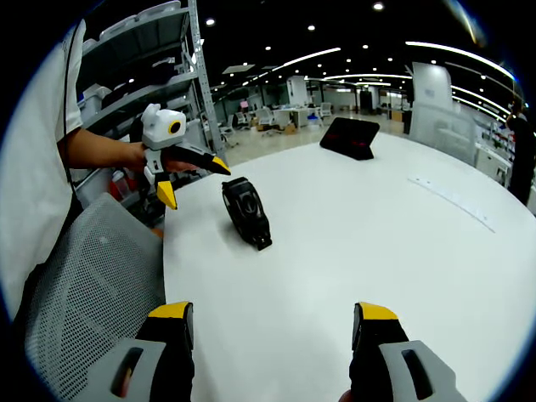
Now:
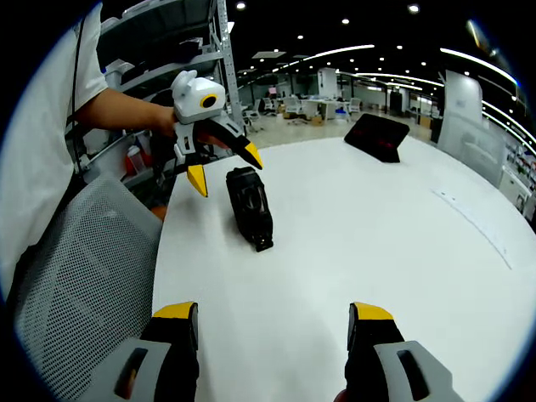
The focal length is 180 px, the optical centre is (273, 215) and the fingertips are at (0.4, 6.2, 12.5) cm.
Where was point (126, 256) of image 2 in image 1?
[133, 275]
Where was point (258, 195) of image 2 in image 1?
[254, 200]
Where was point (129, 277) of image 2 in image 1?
[138, 295]
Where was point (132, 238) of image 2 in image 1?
[136, 256]
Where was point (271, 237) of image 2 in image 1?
[269, 236]
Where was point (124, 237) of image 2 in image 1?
[128, 256]
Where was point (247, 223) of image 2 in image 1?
[247, 226]
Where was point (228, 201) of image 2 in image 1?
[225, 210]
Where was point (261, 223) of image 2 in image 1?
[257, 226]
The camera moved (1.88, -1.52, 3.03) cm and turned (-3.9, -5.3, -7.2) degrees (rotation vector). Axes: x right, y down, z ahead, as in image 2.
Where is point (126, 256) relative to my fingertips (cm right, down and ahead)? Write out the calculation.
Same point in image 1: (133, 275)
Lens distortion: too large to triangulate
Depth: about 20.3 cm
Right of the camera: about -22.5 cm
Down from the camera: about 6.3 cm
Offset = (right, down, depth) - fingertips = (-22.5, 6.3, 20.3) - (0.4, 6.2, 12.5) = (-22.9, 0.1, 7.8) cm
Would the fingertips close on that exact spot? no
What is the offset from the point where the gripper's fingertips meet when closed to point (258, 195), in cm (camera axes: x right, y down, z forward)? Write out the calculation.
Same point in image 1: (254, 200)
Lens distortion: small
With the camera's turn undone = (254, 200) rotated by (3.9, 5.3, 7.2) degrees = (273, 186)
Disparity in x = 273 - 258 = 15 px
Pixels from centre = 273 - 273 = 0 px
Depth = (focal length * move right - pixels from centre * move ahead) / disparity = (180 * 1.88 - 0 * 3.03) / 15 = (338.4 - 0) / 15 = 338.4 / 15 = 22.6 cm
Right of the camera = (x - centre x) * depth / focal length = (258 - 273) * 22.6 / 180 = -1.9 cm
Down from the camera = (y - centre y) * depth / focal length = (195 - 215) * 22.6 / 180 = -2.5 cm
Offset = (right, down, depth) - fingertips = (-1.9, -2.5, 22.6) - (0.4, 6.2, 12.5) = (-2.3, -8.7, 10.1) cm
Would the fingertips close on that exact spot? no
